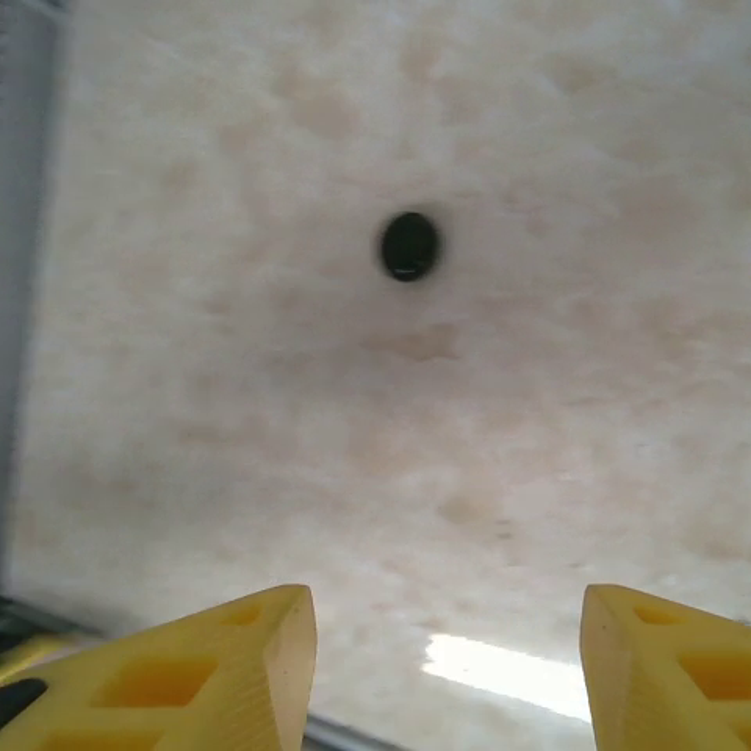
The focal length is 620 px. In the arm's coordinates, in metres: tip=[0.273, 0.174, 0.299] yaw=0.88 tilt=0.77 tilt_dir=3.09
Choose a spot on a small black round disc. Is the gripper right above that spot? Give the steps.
Small black round disc: at (410, 238)
Going straight down, the gripper lands at: (702, 507)
Error right in the image ~ -0.173 m
Error up in the image ~ 0.178 m
Image right, in the arm's axes = (cos(yaw), sin(yaw)) = (cos(0.88), sin(0.88)) = (0.637, 0.771)
Image up, in the arm's axes = (-sin(yaw), cos(yaw)) = (-0.771, 0.637)
Move = error right * image right + error up * image up = -0.173 * (0.637, 0.771) + 0.178 * (-0.771, 0.637) = (-0.247, -0.020) m
New position = tip + move = (0.273, 0.174) + (-0.247, -0.020) = (0.026, 0.154) m
Length of the move = sqrt((-0.247)**2 + (-0.020)**2) = 0.248 m
Lined up (within 0.02 m)? 0.248 >= 0.02, so no
